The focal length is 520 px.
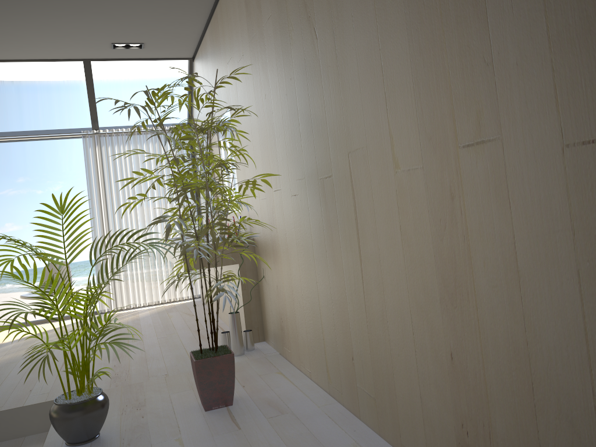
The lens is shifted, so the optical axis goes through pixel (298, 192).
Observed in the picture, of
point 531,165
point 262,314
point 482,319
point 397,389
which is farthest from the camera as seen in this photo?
point 262,314

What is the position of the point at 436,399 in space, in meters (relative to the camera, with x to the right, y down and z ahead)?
(0.45, 0.68, 1.69)

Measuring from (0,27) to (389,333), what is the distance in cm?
421

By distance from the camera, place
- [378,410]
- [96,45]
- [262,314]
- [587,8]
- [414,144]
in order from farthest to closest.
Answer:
1. [96,45]
2. [262,314]
3. [378,410]
4. [414,144]
5. [587,8]

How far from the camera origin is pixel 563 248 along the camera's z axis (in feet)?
3.73

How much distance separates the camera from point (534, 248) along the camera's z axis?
1216 millimetres

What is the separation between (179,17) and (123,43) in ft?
2.72

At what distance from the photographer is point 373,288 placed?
6.71 ft

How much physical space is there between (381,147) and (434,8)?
54 centimetres

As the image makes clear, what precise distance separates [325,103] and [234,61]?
5.88 feet

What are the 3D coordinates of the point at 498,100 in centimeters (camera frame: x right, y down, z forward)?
(50, -23, 128)

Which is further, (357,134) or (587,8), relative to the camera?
(357,134)

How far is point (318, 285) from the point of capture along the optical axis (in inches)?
104

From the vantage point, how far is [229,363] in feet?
8.55

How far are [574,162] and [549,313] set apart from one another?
36 centimetres

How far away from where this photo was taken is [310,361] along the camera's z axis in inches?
113

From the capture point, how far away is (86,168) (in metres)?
5.87

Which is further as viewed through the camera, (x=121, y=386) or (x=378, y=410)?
(x=121, y=386)

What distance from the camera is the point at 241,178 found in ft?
13.3

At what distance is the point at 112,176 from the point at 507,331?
17.5ft

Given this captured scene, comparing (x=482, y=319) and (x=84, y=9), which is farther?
(x=84, y=9)

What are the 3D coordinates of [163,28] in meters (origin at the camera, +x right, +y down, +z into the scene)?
(-1.25, -1.52, 4.79)

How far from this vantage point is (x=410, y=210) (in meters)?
1.73
